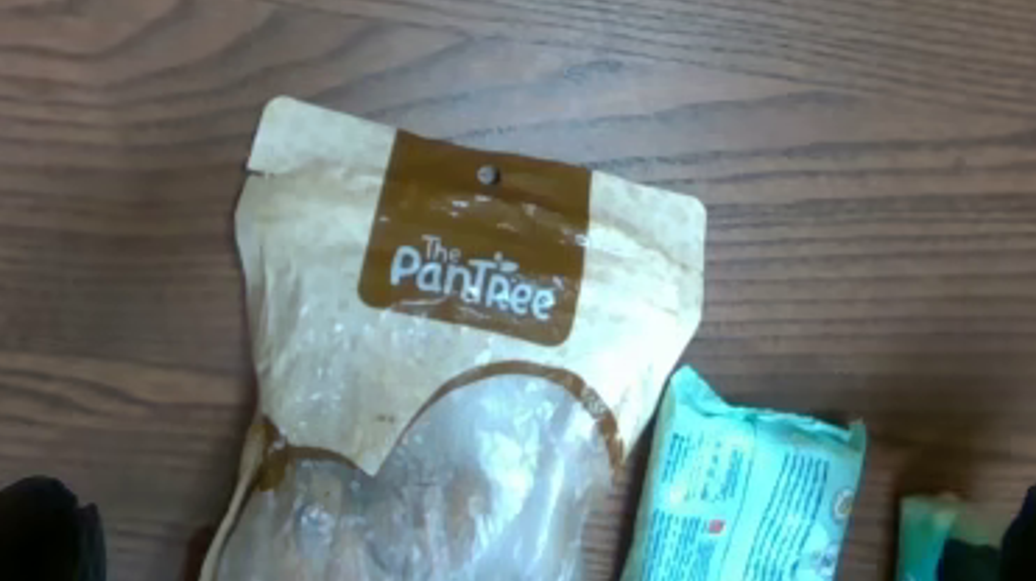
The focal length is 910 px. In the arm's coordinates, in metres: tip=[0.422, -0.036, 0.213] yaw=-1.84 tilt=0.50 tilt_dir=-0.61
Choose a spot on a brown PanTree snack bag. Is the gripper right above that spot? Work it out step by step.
Brown PanTree snack bag: pixel (478, 280)
Where the gripper would land: (406, 330)
Gap right in the picture ≈ 0.023 m
Gap up in the picture ≈ 0.015 m
Picture right, in the arm's axes = (cos(yaw), sin(yaw)) = (cos(-1.84), sin(-1.84)) = (-0.266, -0.964)
Picture up, in the arm's axes = (-sin(yaw), cos(yaw)) = (0.964, -0.266)
Move = gap right · picture right + gap up · picture up = 0.023 · (-0.266, -0.964) + 0.015 · (0.964, -0.266) = (0.008, -0.026) m
Goal = tip + move = (0.422, -0.036) + (0.008, -0.026) = (0.430, -0.062) m
Length of the move = √(0.008² + (-0.026)²) = 0.027 m
Lined up (within 0.02 m)? 0.027 ≥ 0.02, so no
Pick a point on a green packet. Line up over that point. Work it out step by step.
Green packet: pixel (727, 579)
Where the gripper would land: (406, 330)
Gap right in the picture ≈ 0.110 m
Gap up in the picture ≈ -0.087 m
Picture right, in the arm's axes = (cos(yaw), sin(yaw)) = (cos(-1.84), sin(-1.84)) = (-0.266, -0.964)
Picture up, in the arm's axes = (-sin(yaw), cos(yaw)) = (0.964, -0.266)
Move = gap right · picture right + gap up · picture up = 0.110 · (-0.266, -0.964) + (-0.087) · (0.964, -0.266) = (-0.113, -0.083) m
Goal = tip + move = (0.422, -0.036) + (-0.113, -0.083) = (0.309, -0.119) m
Length of the move = √((-0.113)² + (-0.083)²) = 0.140 m
Already lined up (within 0.02 m)? 0.140 ≥ 0.02, so no
